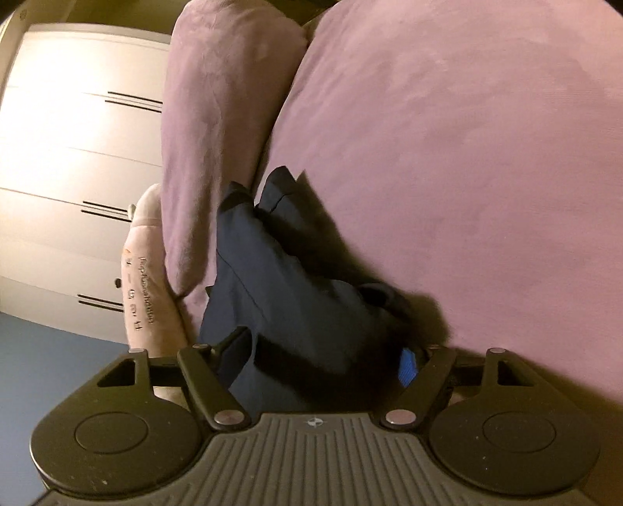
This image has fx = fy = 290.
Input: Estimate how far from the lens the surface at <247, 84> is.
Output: 14.2 inches from the camera.
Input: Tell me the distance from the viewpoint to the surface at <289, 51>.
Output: 14.2 inches from the camera.
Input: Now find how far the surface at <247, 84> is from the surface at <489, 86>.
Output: Roughly 14.2 inches.
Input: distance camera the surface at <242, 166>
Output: Roughly 16.8 inches.
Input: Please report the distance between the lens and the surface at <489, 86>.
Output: I'd say 4.1 inches.
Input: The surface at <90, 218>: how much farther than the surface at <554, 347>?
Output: About 62.1 inches.
